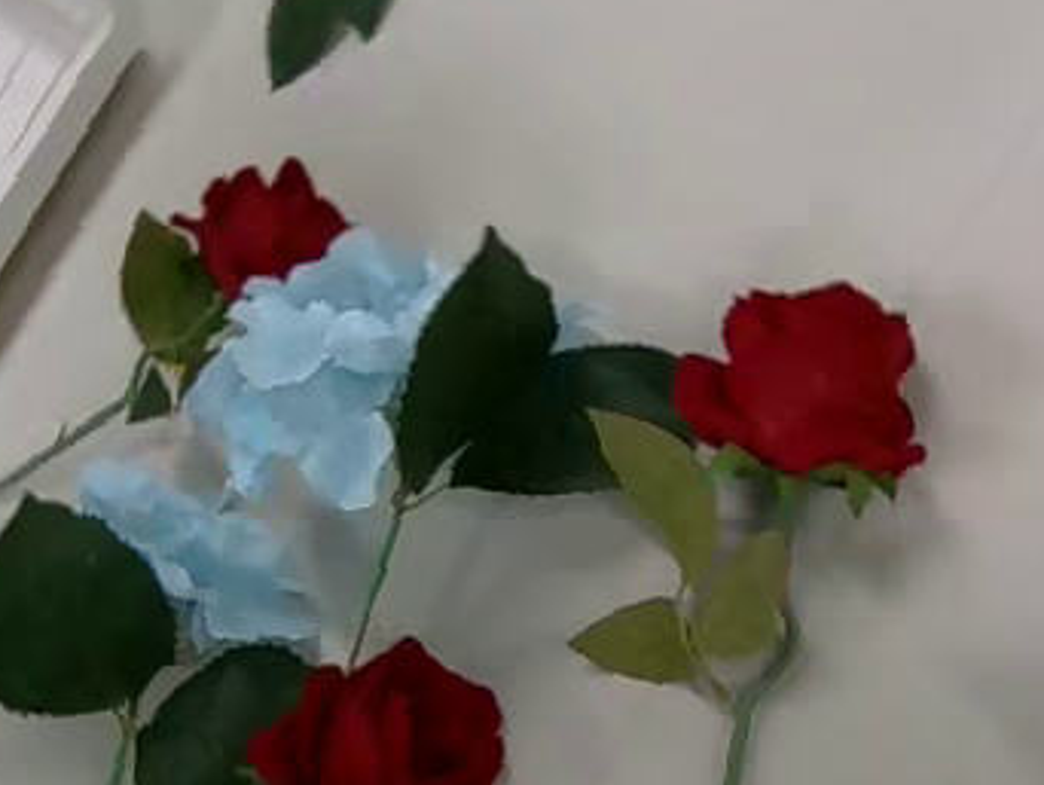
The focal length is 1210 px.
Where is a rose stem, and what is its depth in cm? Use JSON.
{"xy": [126, 719], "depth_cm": 56.4}
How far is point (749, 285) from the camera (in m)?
0.480
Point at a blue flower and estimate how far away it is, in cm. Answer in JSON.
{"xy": [221, 575], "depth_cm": 51.1}
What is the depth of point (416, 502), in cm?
50.8
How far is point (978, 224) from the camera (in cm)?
44.2
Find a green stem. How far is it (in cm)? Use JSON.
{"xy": [68, 435], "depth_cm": 65.1}
